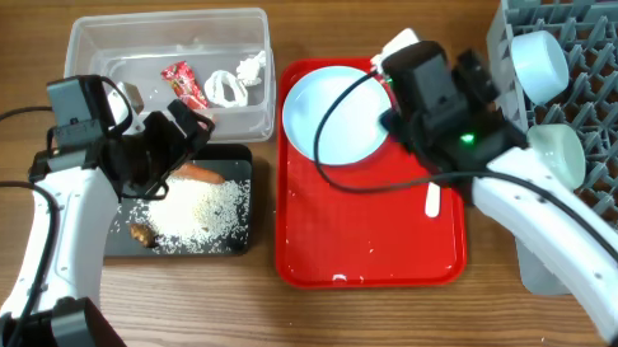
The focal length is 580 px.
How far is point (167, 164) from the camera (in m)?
0.745
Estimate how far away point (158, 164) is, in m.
0.727
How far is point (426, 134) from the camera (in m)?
0.597
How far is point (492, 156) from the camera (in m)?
0.520
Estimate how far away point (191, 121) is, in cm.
74.1
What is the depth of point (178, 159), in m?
0.738
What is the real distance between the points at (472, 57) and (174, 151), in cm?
38.7
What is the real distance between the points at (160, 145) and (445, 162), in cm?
38.9
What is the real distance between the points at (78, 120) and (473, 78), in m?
0.447
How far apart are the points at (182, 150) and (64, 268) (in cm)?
30.0
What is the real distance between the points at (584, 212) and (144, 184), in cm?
55.4
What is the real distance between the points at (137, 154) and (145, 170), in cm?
2.5
